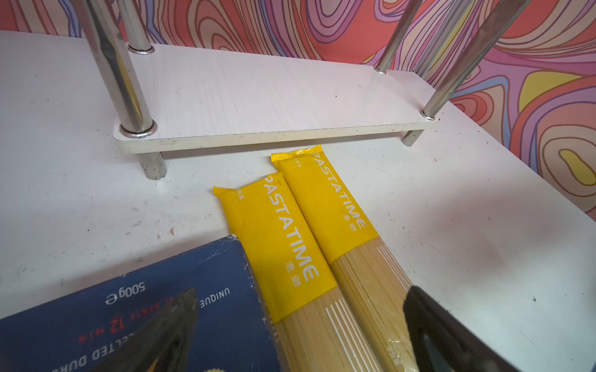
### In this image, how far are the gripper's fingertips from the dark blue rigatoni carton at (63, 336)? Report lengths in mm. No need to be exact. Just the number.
125

